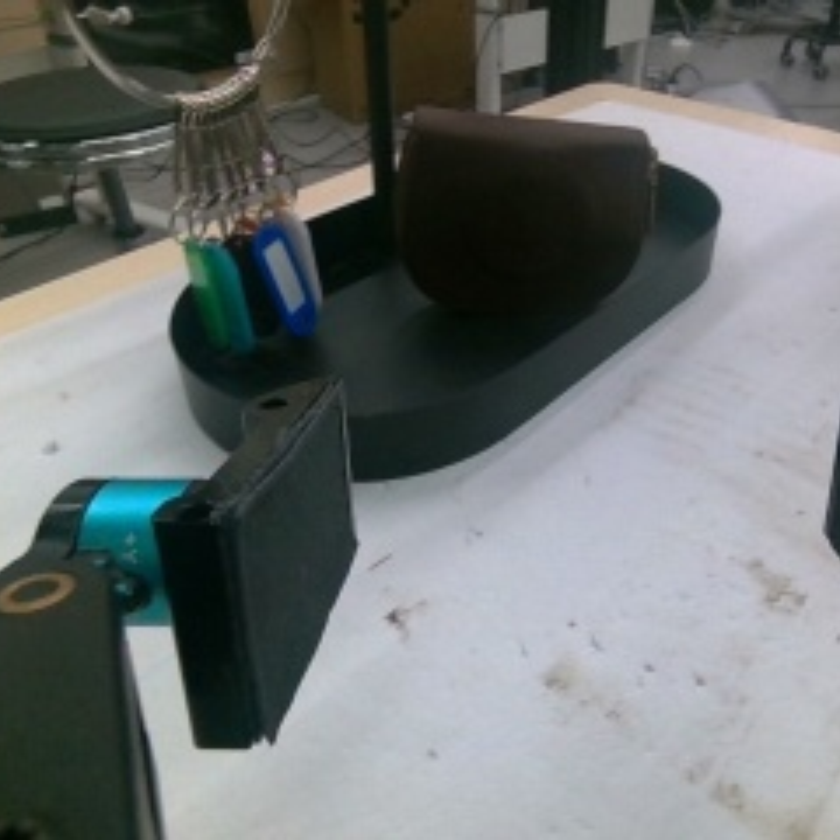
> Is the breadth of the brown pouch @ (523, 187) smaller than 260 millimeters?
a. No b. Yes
b
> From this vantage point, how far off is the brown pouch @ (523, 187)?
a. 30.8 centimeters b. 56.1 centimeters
a
